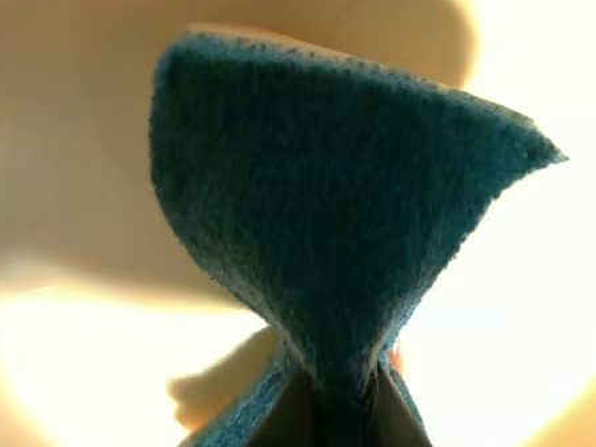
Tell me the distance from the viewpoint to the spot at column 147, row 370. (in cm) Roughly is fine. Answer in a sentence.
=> The spot at column 147, row 370 is at a depth of 11 cm.
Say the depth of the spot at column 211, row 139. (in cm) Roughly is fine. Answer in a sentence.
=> The depth of the spot at column 211, row 139 is 8 cm.
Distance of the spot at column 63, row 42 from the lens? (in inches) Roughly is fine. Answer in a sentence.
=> The spot at column 63, row 42 sits 3 in from the camera.
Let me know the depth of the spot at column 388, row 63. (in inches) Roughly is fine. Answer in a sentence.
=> From where the picture was taken, the spot at column 388, row 63 is about 4 in away.
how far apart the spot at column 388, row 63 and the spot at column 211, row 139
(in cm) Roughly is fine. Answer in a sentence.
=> The Euclidean distance from the spot at column 388, row 63 to the spot at column 211, row 139 measures 4 cm.
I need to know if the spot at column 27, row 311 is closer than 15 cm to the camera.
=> Yes.
